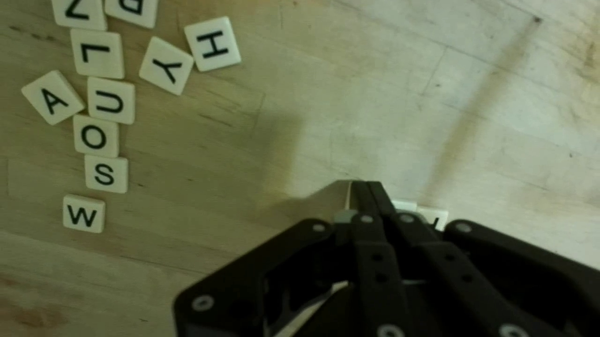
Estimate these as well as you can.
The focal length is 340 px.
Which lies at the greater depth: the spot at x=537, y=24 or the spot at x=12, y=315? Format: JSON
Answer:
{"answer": "spot at x=12, y=315"}
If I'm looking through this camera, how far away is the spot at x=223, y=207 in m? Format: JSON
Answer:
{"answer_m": 0.182}
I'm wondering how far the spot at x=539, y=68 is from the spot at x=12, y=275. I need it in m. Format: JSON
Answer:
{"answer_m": 0.296}
